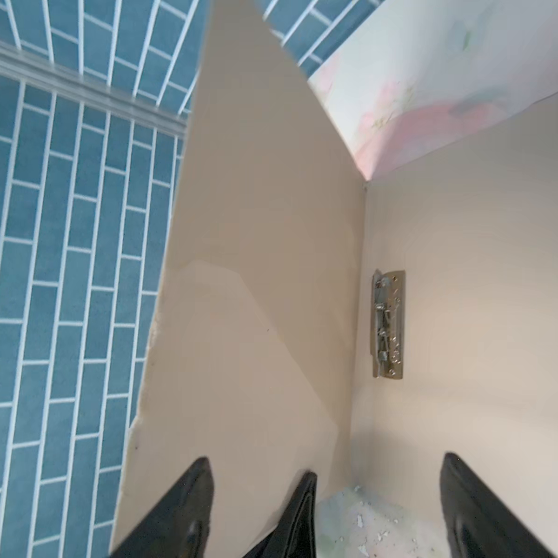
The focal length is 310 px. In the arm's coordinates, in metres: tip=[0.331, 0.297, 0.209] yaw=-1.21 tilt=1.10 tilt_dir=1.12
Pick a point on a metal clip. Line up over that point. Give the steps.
Metal clip: at (389, 324)
Where the gripper would land: (552, 415)
Gap right in the picture ≈ -0.131 m
Gap up in the picture ≈ 0.071 m
Picture right, in the arm's axes = (cos(yaw), sin(yaw)) = (cos(-1.21), sin(-1.21)) = (0.353, -0.936)
Picture up, in the arm's axes = (-sin(yaw), cos(yaw)) = (0.936, 0.353)
Move = gap right · picture right + gap up · picture up = -0.131 · (0.353, -0.936) + 0.071 · (0.936, 0.353) = (0.020, 0.148) m
New position = tip + move = (0.331, 0.297) + (0.020, 0.148) = (0.351, 0.445) m
Distance to move = √(0.020² + 0.148²) = 0.149 m
Already lined up (within 0.02 m)? 0.149 ≥ 0.02, so no
